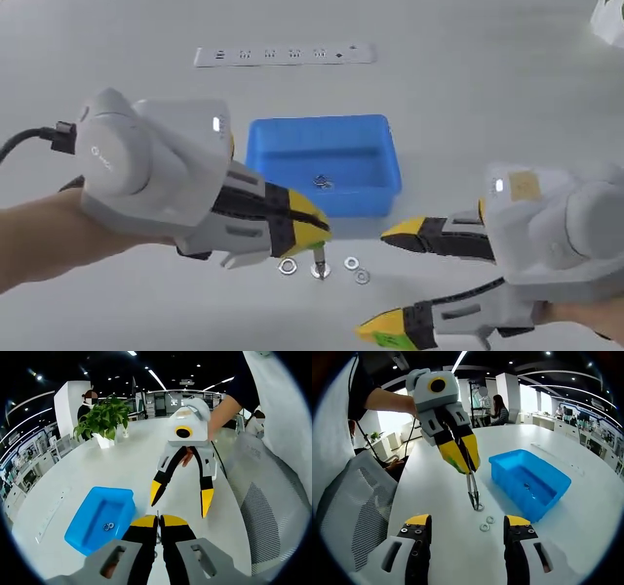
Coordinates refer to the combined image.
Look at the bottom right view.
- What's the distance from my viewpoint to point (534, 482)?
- Roughly 21.4 cm from the viewpoint.
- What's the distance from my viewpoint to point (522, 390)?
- Roughly 308.3 cm from the viewpoint.
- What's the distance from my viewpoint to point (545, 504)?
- Roughly 15.6 cm from the viewpoint.
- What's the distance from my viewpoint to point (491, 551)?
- Roughly 11.1 cm from the viewpoint.
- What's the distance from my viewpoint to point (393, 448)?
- Roughly 320.1 cm from the viewpoint.
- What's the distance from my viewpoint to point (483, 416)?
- Roughly 210.3 cm from the viewpoint.
